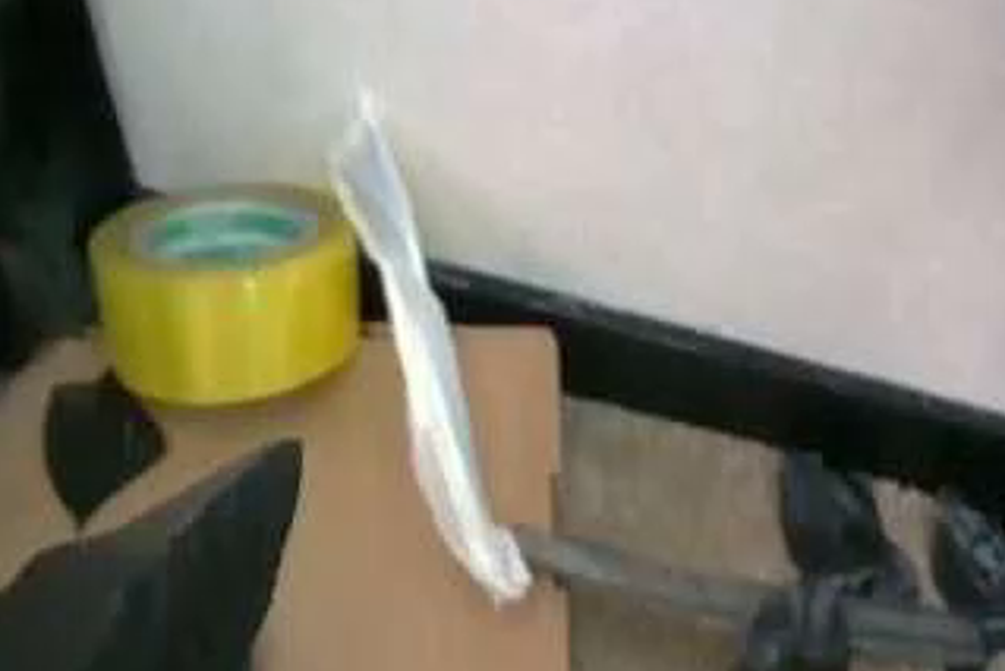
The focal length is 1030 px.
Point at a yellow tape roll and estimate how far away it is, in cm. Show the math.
Location: (225, 285)
Edges: (101, 314), (353, 277)
Apparent size = √((353 - 101)² + (314 - 277)²) = 255 px
Actual size ≈ 11.2 cm
Distance = focal length · actual size / apparent size = 1030 · 11.2 / 255 = 45.2 cm
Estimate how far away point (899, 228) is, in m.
0.481
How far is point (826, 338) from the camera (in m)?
0.529
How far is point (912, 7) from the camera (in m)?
0.419
